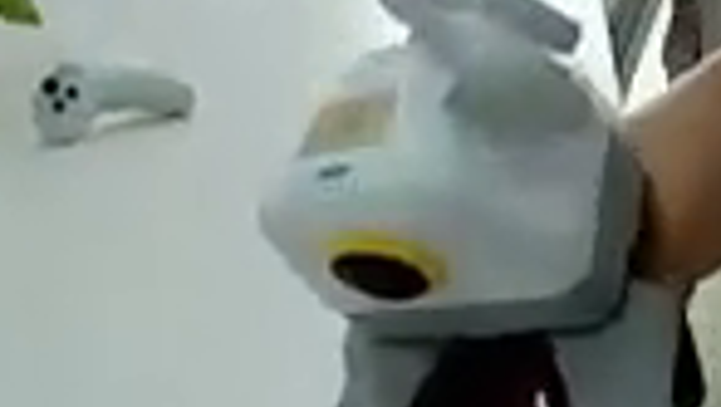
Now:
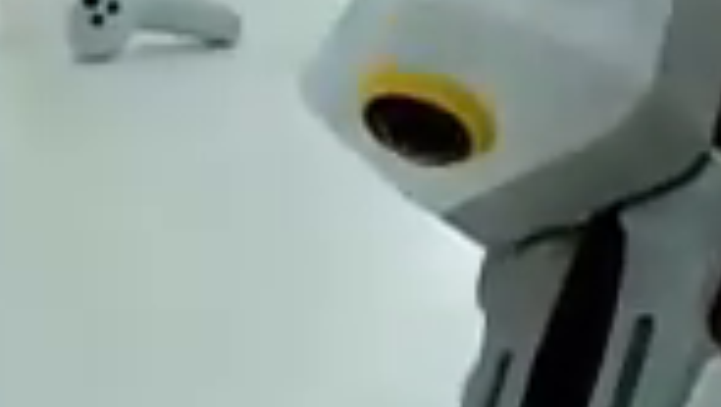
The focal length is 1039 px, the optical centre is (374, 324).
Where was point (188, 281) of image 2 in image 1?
[165, 364]
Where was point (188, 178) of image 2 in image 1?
[157, 259]
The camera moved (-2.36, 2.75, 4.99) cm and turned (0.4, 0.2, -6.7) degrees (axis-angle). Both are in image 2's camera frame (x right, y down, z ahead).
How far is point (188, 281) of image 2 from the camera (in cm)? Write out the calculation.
Same point in image 1: (165, 364)
Lens distortion: small
Corrected for the turn = (165, 364) rotated by (-0.4, -0.2, 6.7) degrees = (158, 346)
Disparity in y = 346 - 281 = 65 px
Pixels from centre = 346 - 324 = 22 px
Depth = (focal length * move down - pixels from centre * move ahead) / disparity = (1039 * 2.75 - 22 * 4.99) / 65 = (2857.25 - 109.78) / 65 = 2747.47 / 65 = 42.3 cm
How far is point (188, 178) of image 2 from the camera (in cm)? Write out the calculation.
Same point in image 1: (157, 259)
Lens distortion: small
Corrected for the turn = (157, 259) rotated by (-0.4, -0.2, 6.7) degrees = (162, 241)
Disparity in y = 241 - 178 = 63 px
Pixels from centre = 241 - 324 = -83 px
Depth = (focal length * move down - pixels from centre * move ahead) / disparity = (1039 * 2.75 - (-83) * 4.99) / 63 = (2857.25 - (-414.17)) / 63 = 3271.42 / 63 = 51.9 cm
